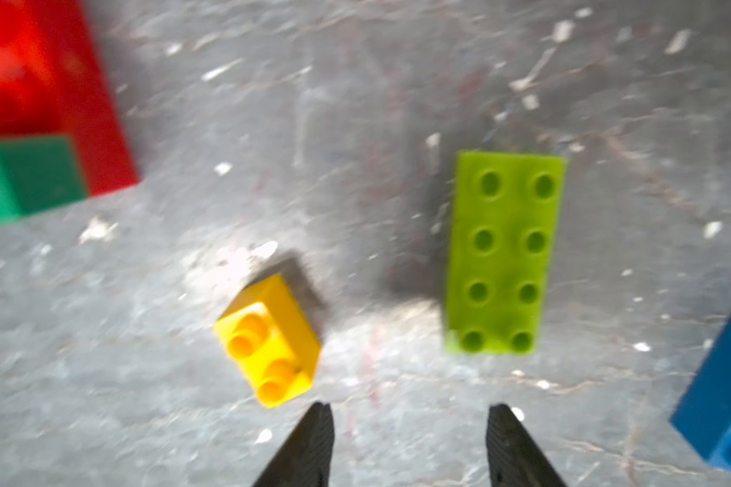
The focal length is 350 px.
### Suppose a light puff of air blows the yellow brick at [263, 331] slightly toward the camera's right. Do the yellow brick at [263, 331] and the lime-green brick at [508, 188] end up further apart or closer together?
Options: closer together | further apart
closer together

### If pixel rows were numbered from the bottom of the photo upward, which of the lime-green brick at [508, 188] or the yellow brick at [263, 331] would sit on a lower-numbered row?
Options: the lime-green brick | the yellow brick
the yellow brick

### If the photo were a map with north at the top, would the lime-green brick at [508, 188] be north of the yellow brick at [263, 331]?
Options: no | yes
yes

